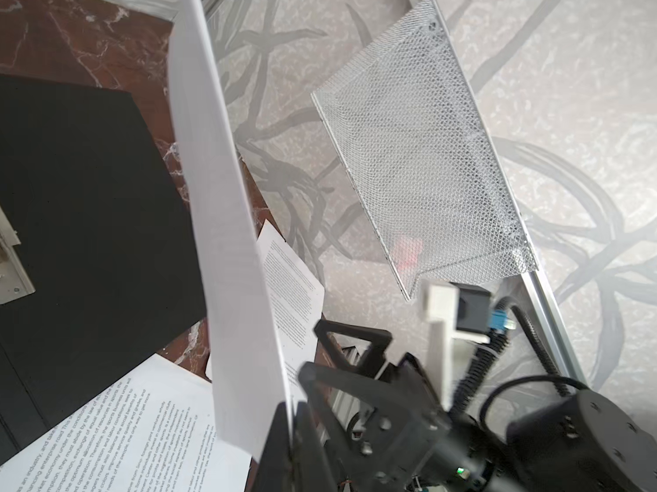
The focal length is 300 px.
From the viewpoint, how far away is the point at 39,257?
0.243 m

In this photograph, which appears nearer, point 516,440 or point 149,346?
point 516,440

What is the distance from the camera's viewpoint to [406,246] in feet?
1.587

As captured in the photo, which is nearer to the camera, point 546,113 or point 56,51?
point 56,51

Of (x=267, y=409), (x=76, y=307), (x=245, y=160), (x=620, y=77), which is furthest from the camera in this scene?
(x=245, y=160)

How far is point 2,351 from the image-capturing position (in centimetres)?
20.5

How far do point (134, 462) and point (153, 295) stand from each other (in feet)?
0.508

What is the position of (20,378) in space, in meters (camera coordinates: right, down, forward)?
(-0.249, 0.100, 0.209)

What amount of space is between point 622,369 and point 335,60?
68.1 cm

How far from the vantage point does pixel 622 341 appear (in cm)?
53.3

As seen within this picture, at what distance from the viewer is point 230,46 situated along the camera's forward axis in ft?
1.832

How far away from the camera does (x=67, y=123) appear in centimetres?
30.1

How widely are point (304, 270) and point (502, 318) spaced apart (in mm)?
420

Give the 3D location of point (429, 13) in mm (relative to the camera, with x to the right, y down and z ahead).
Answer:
(132, -294, 422)

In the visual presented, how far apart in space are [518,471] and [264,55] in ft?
2.078

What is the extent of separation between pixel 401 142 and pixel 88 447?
54.2 cm

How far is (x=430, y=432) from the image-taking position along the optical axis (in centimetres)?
19.5

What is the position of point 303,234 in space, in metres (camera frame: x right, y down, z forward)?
(-0.059, -0.022, 0.645)

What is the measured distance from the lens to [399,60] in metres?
0.464

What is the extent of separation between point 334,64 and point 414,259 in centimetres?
34.3

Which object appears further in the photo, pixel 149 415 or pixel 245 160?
pixel 245 160

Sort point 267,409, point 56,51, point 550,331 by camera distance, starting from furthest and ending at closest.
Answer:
point 550,331
point 56,51
point 267,409

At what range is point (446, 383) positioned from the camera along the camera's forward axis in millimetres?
232
